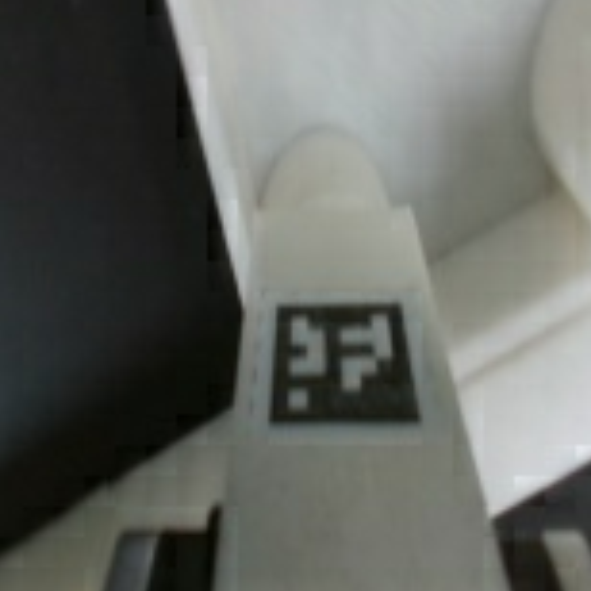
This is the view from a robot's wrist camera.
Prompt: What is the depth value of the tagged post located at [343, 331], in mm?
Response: 84

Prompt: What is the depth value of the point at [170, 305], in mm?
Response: 153

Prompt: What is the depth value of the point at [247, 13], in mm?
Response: 136

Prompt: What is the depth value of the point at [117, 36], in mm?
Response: 137

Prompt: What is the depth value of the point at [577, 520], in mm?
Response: 174

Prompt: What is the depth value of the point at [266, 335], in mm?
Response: 84

